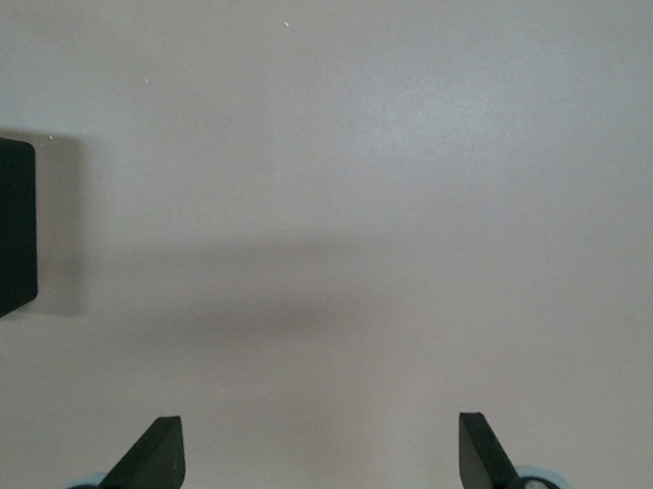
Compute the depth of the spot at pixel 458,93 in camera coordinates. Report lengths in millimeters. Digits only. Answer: 597
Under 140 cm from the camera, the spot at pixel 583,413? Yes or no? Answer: Yes.
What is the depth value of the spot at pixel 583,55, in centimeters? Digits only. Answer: 57.6
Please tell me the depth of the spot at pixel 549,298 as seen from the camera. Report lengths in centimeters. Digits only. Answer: 62.8
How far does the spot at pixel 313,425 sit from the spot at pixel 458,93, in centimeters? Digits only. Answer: 50.8
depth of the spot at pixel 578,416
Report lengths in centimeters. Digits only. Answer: 65.0
